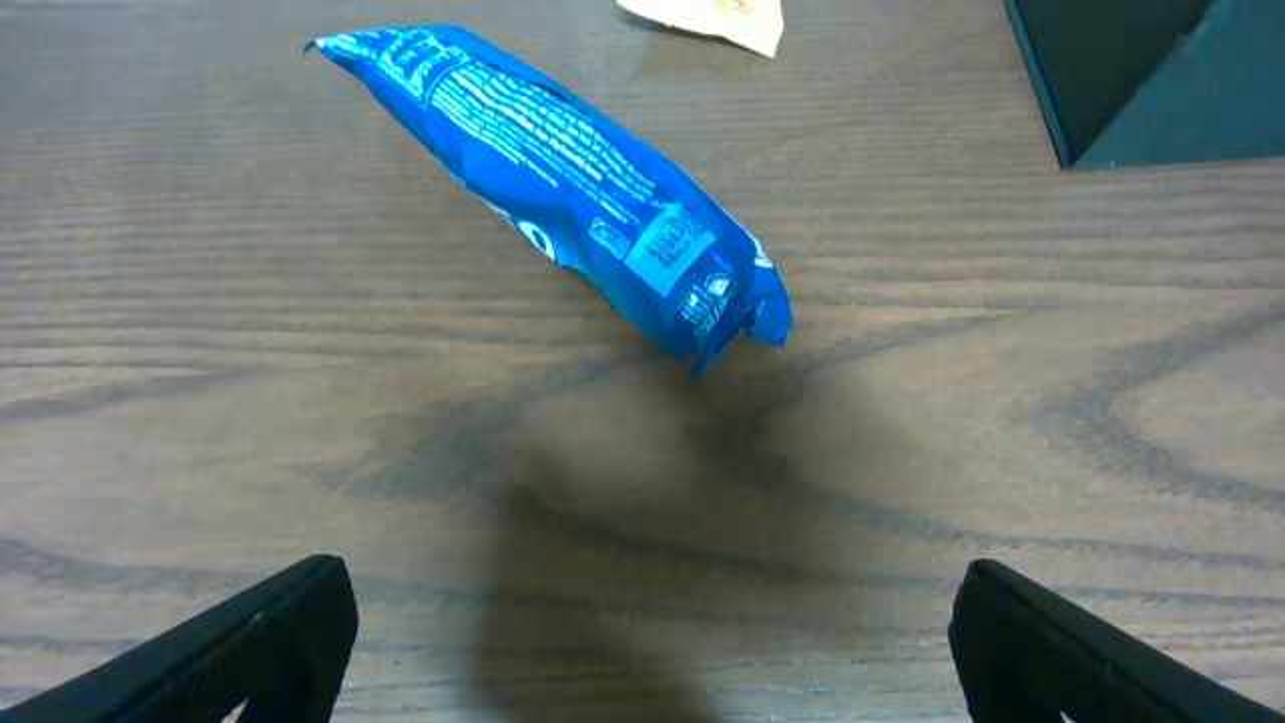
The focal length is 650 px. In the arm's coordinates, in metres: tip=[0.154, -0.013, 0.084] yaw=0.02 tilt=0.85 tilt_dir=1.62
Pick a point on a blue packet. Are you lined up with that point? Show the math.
Blue packet: at (595, 197)
Spot straight below the gripper: (652, 613)
Offset right in the picture ≈ -0.017 m
Offset up in the picture ≈ 0.112 m
Picture right, in the arm's axes = (cos(yaw), sin(yaw)) = (cos(0.02), sin(0.02)) = (1.000, 0.020)
Picture up, in the arm's axes = (-sin(yaw), cos(yaw)) = (-0.020, 1.000)
Move = offset right × picture right + offset up × picture up = -0.017 × (1.000, 0.020) + 0.112 × (-0.020, 1.000) = (-0.019, 0.112) m
Target = tip + move = (0.154, -0.013) + (-0.019, 0.112) = (0.135, 0.099) m
Distance to move = √((-0.019)² + 0.112²) = 0.114 m
Lined up (within 0.02 m)? 0.114 ≥ 0.02, so no
